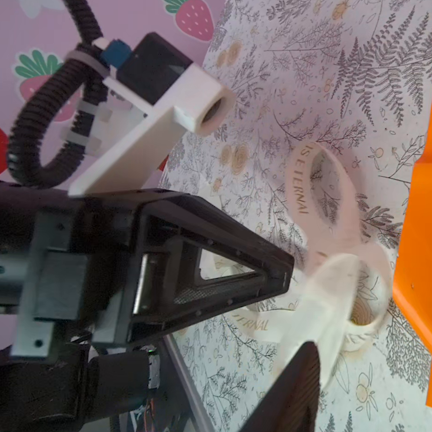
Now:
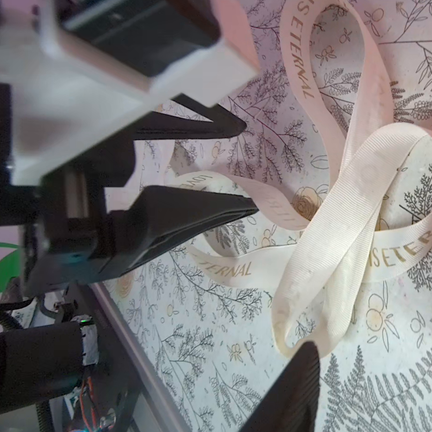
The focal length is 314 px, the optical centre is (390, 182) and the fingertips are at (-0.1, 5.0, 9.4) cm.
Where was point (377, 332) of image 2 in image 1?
[363, 403]
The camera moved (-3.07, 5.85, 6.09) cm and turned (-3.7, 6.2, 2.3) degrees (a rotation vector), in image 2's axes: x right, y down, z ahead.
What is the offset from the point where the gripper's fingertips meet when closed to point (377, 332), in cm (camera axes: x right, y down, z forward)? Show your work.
In image 1: (363, 403)
Lens distortion: small, but non-square pixels can throw off triangulation
Depth ≈ 16.4 cm
Right of the camera ≈ -0.7 cm
Down from the camera ≈ 7.4 cm
Offset = (right, down, depth) − fingertips = (-0.7, 7.4, 16.4) − (-0.1, 5.0, 9.4) = (-0.6, 2.4, 7.0) cm
Would the fingertips close on that exact spot? no
